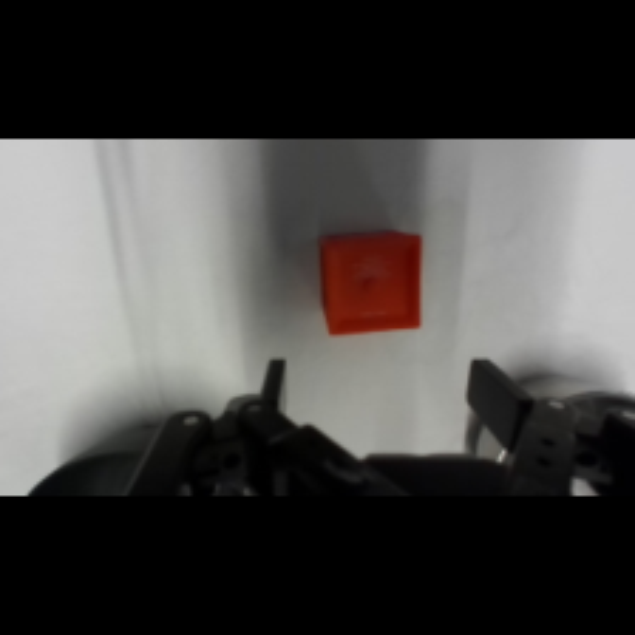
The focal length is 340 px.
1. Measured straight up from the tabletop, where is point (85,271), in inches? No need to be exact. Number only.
0
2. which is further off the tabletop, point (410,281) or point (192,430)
point (192,430)
